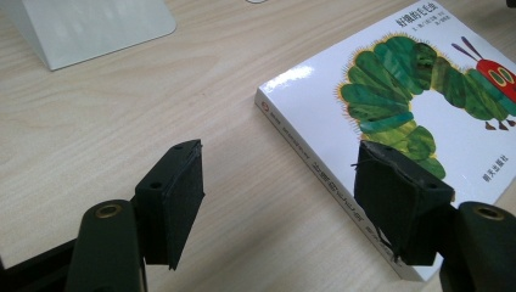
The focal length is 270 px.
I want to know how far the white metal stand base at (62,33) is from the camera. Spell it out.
seven inches

